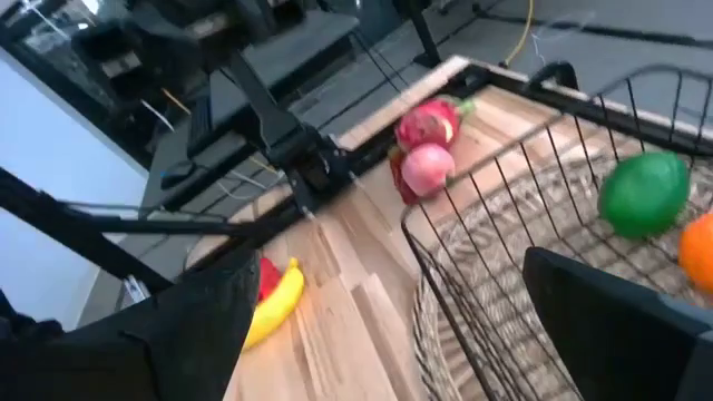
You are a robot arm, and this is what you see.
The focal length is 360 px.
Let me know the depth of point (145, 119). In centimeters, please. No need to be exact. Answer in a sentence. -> Point (145, 119) lies at roughly 334 cm from the camera.
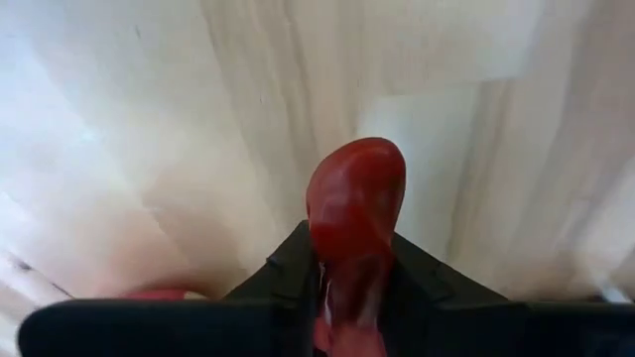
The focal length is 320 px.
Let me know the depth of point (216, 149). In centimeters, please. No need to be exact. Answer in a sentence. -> Point (216, 149) lies at roughly 11 cm from the camera.
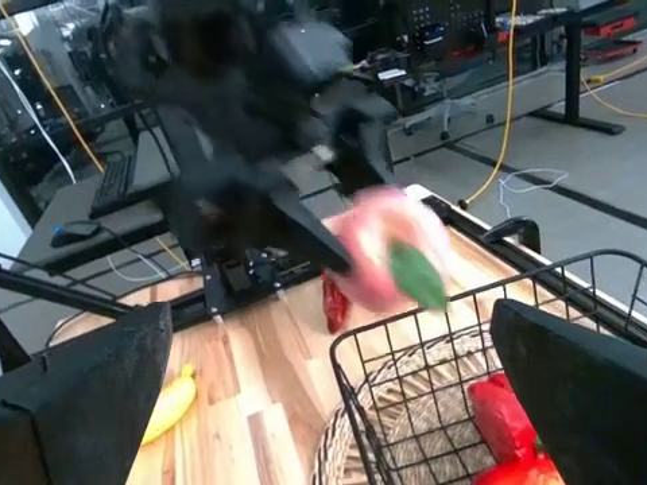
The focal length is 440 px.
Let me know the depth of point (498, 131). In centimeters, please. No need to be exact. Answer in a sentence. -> Point (498, 131) lies at roughly 335 cm from the camera.
